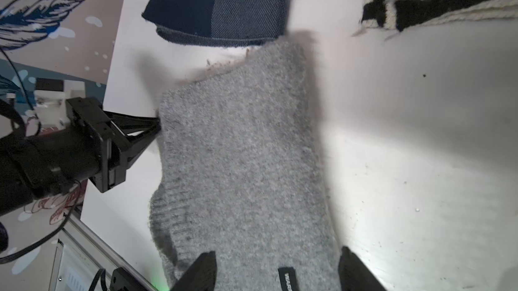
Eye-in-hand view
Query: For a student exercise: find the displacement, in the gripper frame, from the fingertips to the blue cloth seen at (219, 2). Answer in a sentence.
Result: You'd move 7.7cm left, 12.0cm up and 26.8cm forward.
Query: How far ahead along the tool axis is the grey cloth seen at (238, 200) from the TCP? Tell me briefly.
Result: Roughly 11.7cm.
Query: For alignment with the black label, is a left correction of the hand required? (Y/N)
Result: N
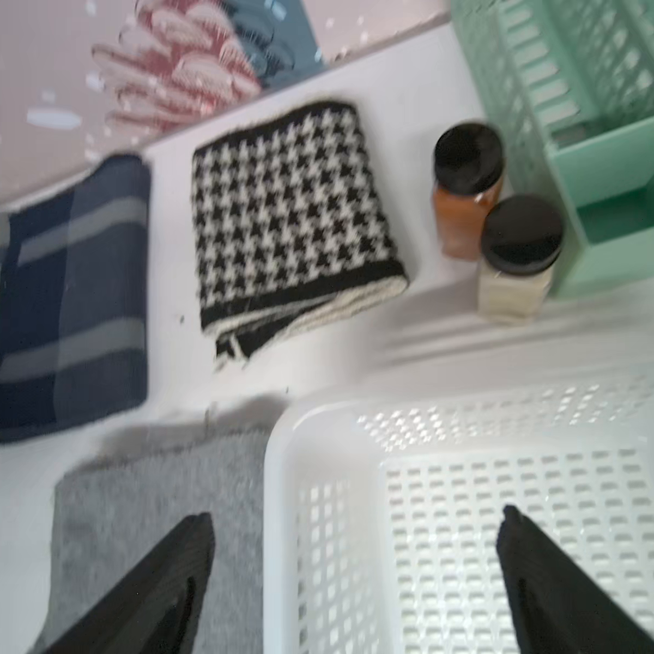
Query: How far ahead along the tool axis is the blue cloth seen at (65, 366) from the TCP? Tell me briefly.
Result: Roughly 27.0cm.
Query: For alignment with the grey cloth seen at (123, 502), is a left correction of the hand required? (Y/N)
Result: Y
